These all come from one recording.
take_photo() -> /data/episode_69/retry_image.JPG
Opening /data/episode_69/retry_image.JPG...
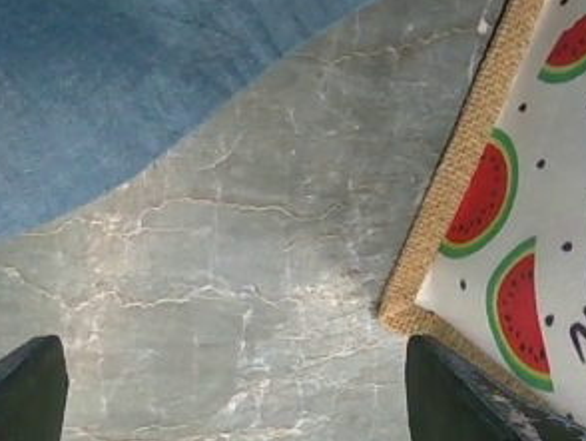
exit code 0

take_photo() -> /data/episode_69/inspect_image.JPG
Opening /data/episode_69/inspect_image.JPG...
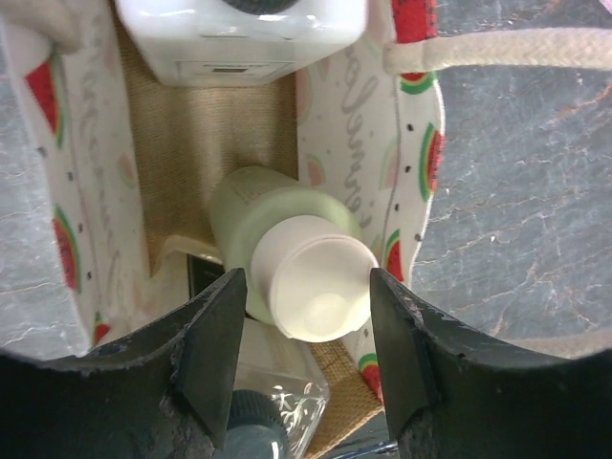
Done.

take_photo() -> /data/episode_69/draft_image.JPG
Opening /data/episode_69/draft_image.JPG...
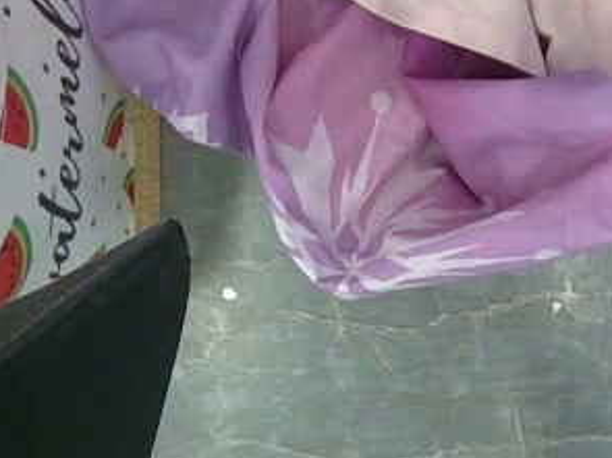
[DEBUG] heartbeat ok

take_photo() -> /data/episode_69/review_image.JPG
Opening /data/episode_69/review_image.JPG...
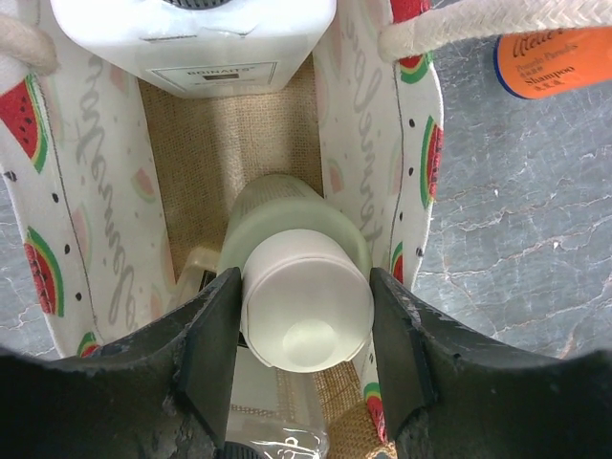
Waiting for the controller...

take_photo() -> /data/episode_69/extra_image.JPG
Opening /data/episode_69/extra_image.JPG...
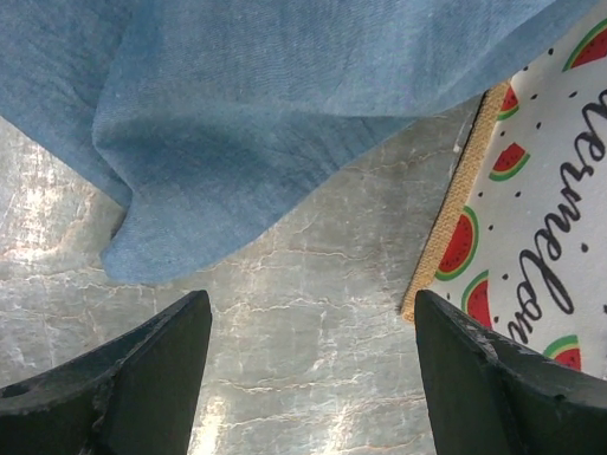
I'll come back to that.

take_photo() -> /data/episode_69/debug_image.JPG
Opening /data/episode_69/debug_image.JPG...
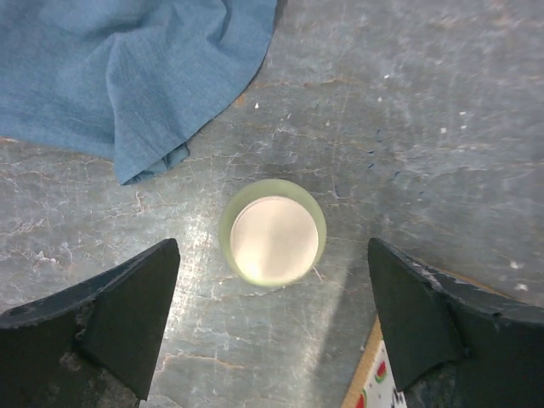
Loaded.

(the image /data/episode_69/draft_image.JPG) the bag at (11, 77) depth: 27.6 cm
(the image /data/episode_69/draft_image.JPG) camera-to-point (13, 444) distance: 9.5 cm
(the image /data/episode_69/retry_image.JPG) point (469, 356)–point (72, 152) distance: 15.5 cm
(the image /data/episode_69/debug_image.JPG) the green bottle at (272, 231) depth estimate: 20.1 cm
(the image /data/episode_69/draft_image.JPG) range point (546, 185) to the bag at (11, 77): 20.0 cm
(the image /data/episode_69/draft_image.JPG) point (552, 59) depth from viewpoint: 32.0 cm
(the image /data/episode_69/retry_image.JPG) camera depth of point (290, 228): 26.8 cm
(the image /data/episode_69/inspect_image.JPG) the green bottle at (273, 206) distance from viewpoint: 16.9 cm
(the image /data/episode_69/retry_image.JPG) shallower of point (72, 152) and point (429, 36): Point (72, 152)
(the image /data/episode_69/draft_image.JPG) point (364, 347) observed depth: 39.9 cm
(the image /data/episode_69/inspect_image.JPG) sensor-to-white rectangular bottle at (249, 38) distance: 11.0 cm
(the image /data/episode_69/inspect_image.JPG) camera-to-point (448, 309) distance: 37.9 cm
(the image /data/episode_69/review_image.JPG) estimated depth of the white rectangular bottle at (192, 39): 10.2 cm
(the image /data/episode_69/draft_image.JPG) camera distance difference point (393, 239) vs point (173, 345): 17.2 cm
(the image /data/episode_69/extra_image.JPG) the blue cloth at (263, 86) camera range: 17.6 cm
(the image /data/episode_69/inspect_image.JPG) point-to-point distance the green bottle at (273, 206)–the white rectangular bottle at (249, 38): 7.5 cm
